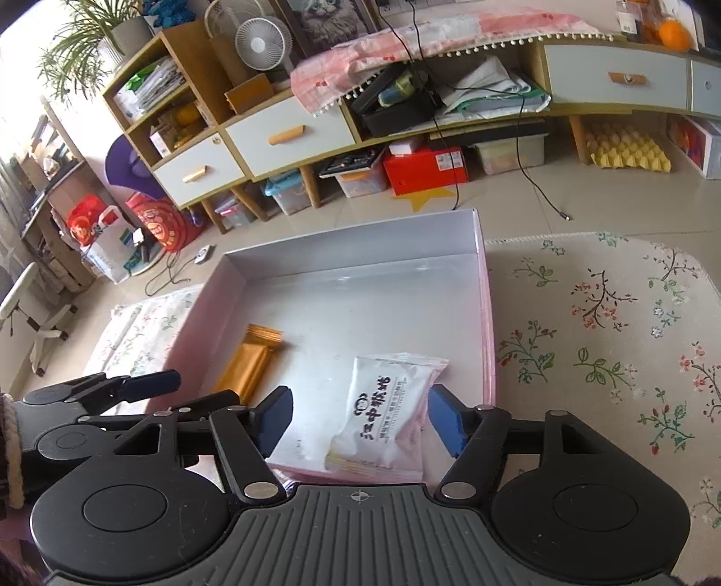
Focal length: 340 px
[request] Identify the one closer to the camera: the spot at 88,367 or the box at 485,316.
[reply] The box at 485,316, it seems.
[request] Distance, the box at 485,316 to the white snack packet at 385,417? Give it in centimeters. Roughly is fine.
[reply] Somewhere around 8cm.
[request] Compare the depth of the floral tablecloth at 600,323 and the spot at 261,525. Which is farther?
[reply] The floral tablecloth at 600,323, it's more distant.
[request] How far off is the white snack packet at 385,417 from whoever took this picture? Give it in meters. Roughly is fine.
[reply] Somewhere near 0.19m.
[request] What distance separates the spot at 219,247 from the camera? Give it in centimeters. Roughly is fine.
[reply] 121cm from the camera.
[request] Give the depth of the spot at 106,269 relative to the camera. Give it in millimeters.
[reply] I'd estimate 1457mm.
